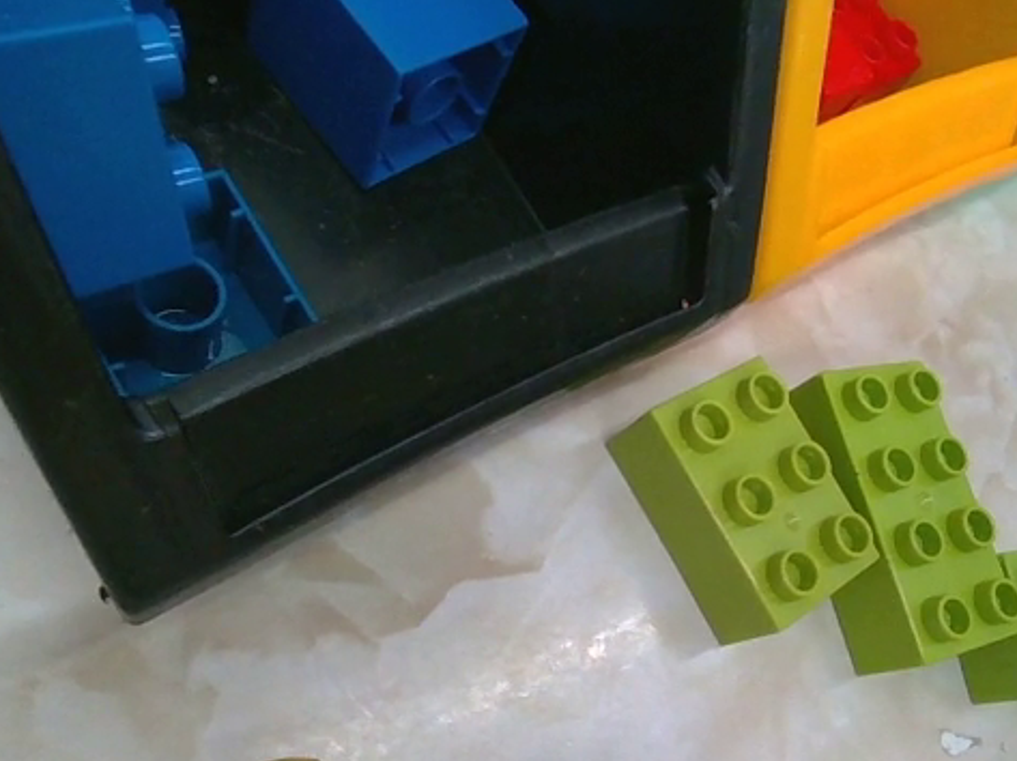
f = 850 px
* **the lime brick at (723, 467) or the orange bin farther away:** orange bin
* **straight-line distance the orange bin at (1005, 37) to the lime brick at (723, 467) (m):** 0.140
* **gripper opening for the lime brick at (723, 467) (m):** 0.036
